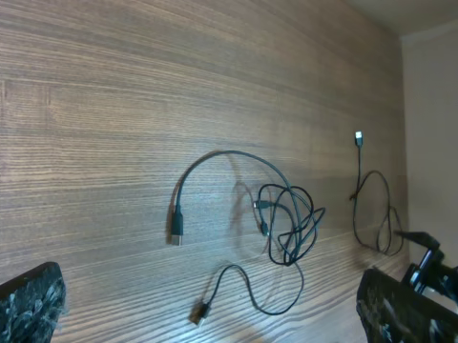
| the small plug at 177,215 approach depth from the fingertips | 25.0 centimetres |
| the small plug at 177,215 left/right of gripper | left |
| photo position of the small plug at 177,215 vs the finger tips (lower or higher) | higher |
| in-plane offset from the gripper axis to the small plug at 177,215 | left: 4.6 centimetres / down: 14.5 centimetres |
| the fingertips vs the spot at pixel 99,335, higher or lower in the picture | higher |
